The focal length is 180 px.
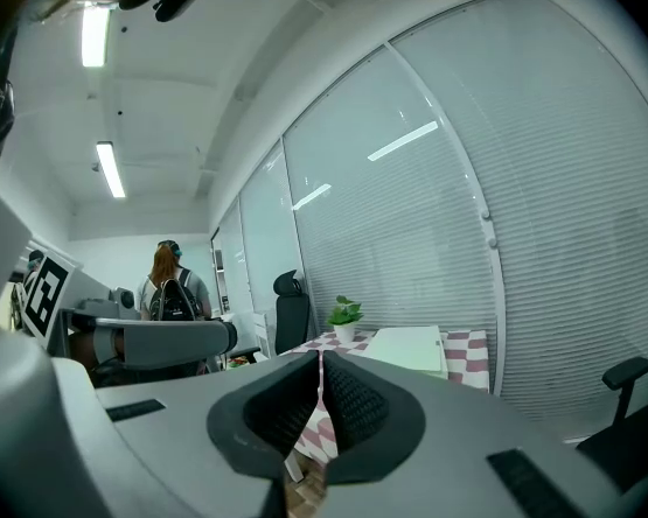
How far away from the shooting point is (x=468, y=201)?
22.91 inches

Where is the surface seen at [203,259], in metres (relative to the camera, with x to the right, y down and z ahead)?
(-2.500, 0.006, 3.238)

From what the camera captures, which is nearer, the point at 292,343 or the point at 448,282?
the point at 448,282

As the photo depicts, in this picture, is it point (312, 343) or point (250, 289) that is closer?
point (312, 343)

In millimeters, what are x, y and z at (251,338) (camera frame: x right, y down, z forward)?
(-967, 1074, 2136)

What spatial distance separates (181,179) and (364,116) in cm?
356.7

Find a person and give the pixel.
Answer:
(172, 292)

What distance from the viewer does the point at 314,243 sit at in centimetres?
120.0

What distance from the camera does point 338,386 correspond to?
3.32 inches

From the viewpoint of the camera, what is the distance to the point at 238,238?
2191 millimetres

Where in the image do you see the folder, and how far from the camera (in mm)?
(405, 347), 516 mm

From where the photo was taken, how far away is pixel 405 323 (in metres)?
0.796

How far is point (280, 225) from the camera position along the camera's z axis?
1459 mm

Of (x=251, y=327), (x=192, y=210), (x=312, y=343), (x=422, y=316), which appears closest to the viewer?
(x=422, y=316)

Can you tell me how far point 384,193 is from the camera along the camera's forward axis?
2.747 ft

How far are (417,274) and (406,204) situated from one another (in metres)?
0.329

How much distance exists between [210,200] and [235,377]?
4.189 meters

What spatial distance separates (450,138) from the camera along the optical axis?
0.584 m

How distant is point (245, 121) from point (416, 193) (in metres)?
2.533
